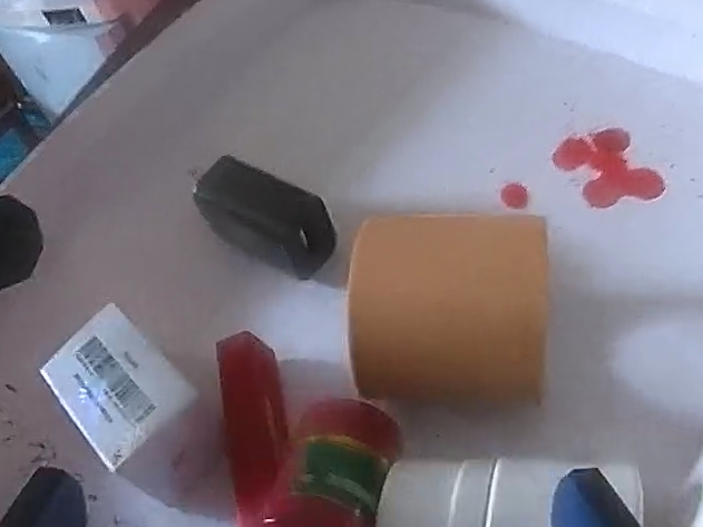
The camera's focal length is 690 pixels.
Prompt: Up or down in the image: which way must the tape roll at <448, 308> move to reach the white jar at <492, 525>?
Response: Down.

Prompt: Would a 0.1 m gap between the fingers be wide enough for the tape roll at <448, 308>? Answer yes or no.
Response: Yes.

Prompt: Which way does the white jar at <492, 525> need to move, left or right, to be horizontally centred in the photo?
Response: Left.

